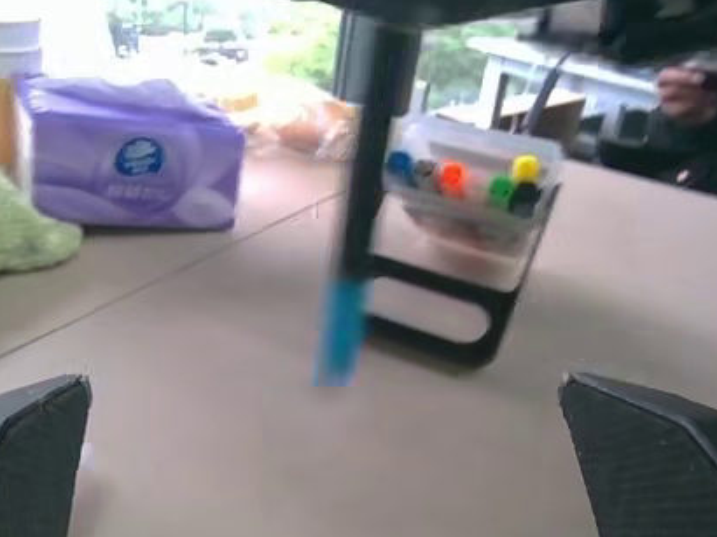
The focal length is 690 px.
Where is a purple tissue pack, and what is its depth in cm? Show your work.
Position in the image: (112, 156)
Edge pixels: (20, 149), (242, 158)
Span in the image = √((242 - 20)² + (158 - 149)²) = 222 px
True span ≈ 11.6 cm
Distance from the camera = focal length · true span / span in the image = 690 · 11.6 / 222 = 36.1 cm
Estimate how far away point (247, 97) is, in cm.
53.7
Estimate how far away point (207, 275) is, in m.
0.360
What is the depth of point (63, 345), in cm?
29.3
